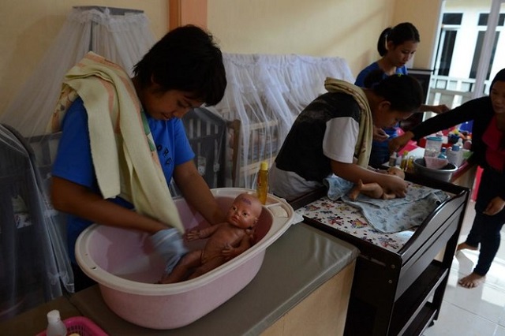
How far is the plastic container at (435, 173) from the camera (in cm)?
179.0
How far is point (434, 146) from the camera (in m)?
2.215
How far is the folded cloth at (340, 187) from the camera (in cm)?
154.2
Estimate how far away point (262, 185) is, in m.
1.267
